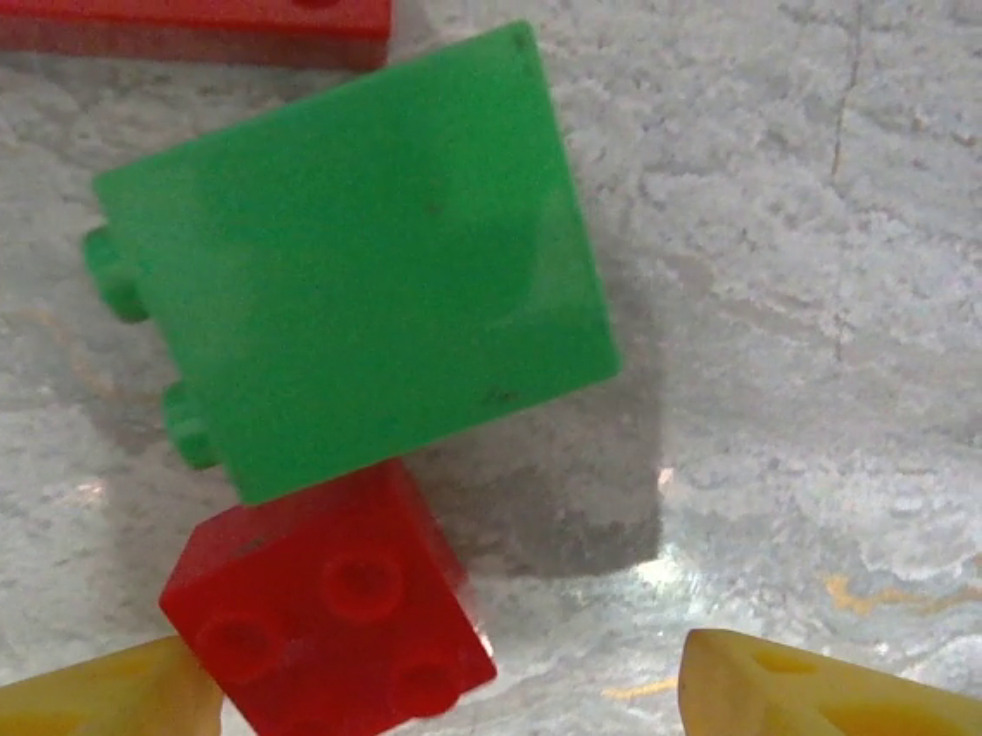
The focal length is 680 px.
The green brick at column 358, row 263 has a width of 0.037 m.
